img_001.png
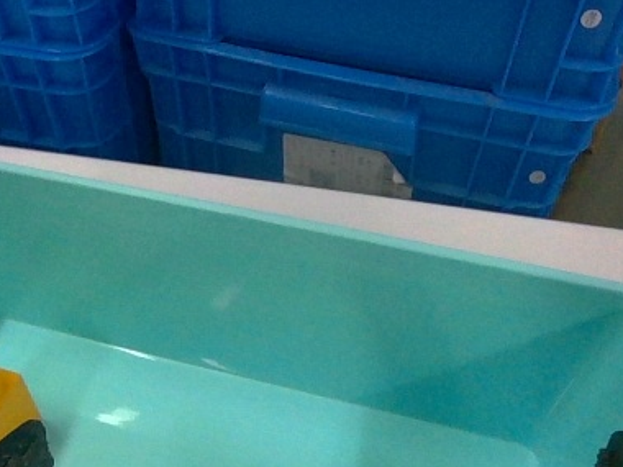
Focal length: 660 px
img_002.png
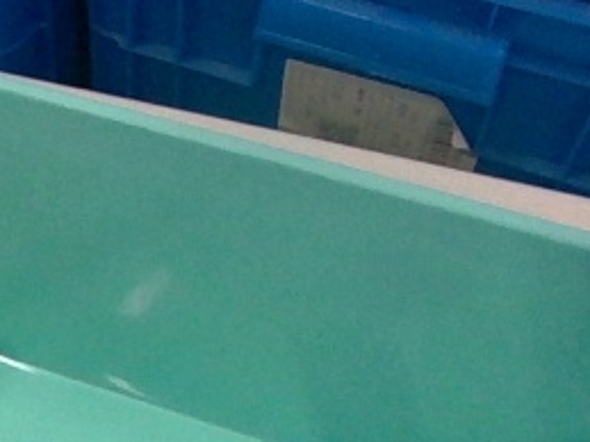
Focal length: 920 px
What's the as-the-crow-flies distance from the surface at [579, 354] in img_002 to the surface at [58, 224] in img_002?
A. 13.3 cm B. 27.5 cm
A
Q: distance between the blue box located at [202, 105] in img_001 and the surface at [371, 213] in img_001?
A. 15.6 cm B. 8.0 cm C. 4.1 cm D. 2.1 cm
A
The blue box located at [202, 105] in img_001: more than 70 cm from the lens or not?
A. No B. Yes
A
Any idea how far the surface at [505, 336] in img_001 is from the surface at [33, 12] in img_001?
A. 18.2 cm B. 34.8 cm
B
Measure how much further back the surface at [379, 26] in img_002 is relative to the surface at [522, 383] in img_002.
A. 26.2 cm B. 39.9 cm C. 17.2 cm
C
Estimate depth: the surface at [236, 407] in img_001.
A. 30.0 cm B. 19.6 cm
A
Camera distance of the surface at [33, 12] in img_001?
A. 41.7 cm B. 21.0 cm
A
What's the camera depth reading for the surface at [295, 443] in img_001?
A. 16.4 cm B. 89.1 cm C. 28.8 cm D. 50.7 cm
C
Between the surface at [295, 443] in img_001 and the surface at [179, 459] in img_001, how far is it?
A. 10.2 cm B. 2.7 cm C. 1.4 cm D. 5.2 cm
D
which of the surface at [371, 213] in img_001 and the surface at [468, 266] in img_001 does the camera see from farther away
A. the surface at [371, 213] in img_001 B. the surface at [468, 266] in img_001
A
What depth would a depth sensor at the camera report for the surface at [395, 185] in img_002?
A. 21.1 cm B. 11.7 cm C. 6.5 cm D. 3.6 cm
A
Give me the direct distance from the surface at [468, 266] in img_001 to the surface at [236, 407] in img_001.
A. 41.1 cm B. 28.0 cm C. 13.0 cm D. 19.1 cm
C
